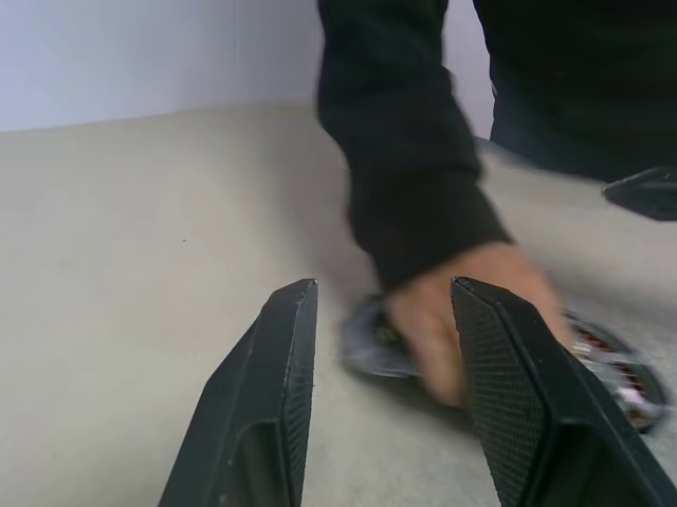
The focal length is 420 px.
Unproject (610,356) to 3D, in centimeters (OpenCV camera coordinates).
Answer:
(14.3, 5.2, 21.5)

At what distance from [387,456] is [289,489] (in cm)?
14.1

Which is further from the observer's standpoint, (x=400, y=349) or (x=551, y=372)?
(x=400, y=349)

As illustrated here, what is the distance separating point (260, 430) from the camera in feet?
0.198

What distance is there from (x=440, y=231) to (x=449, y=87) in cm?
10.6

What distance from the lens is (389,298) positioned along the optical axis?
23.1cm

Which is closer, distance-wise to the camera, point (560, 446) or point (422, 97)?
point (560, 446)

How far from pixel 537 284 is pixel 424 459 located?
0.103m

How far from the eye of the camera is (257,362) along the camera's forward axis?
0.069 m

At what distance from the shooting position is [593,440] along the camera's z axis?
5.8cm

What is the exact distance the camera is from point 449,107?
0.255 m

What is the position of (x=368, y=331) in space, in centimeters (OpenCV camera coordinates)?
(1.7, 4.2, 23.6)

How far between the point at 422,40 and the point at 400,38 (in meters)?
0.018

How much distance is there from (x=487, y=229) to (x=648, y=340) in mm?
144

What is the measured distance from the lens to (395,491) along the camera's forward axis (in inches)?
7.04

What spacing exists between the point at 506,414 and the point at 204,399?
51 millimetres

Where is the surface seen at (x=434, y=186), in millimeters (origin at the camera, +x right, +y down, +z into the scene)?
(54, -39, 232)

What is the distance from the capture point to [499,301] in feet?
0.264

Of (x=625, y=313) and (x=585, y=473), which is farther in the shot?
(x=625, y=313)

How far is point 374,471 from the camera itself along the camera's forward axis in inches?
7.35

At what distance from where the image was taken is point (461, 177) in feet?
0.771
